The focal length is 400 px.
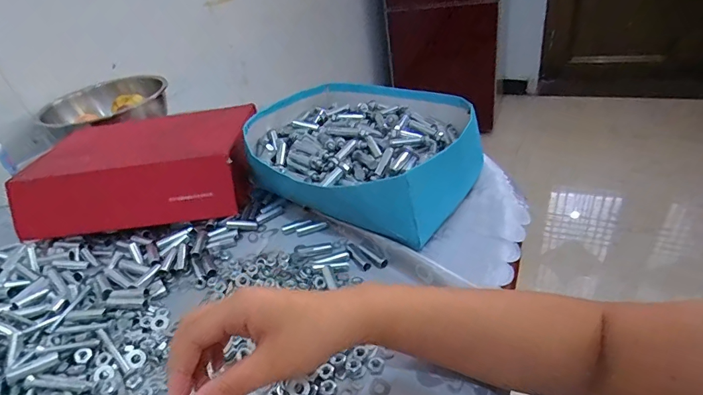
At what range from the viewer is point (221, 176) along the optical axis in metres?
0.50

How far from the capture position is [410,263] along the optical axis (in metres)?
0.41

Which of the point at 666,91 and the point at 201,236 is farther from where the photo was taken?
the point at 666,91

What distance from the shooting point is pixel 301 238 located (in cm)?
48.6

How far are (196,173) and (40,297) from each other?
212 millimetres

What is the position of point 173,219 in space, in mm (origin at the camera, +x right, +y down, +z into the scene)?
(-231, 28, 517)

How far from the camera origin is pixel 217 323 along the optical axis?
252 millimetres

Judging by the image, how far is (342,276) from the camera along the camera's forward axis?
0.42m

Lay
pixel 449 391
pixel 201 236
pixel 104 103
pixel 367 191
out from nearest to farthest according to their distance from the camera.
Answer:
pixel 449 391
pixel 367 191
pixel 201 236
pixel 104 103

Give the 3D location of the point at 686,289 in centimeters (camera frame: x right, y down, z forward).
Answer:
(136.4, 37.7, 162.4)

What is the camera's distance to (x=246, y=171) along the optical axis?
562 mm

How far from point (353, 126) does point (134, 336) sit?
354 mm

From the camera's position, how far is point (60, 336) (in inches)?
15.11

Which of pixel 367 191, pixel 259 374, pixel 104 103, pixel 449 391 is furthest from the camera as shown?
pixel 104 103

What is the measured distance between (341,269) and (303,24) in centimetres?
137.5

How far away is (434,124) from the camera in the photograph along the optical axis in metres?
0.57

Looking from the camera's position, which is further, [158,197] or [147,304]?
[158,197]

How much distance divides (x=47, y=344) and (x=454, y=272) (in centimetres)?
39.6

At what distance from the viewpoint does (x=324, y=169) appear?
1.571 ft

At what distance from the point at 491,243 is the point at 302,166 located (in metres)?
0.24

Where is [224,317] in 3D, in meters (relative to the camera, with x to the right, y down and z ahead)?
(-0.080, 0.076, 0.252)

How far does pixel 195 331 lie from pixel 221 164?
0.934 feet
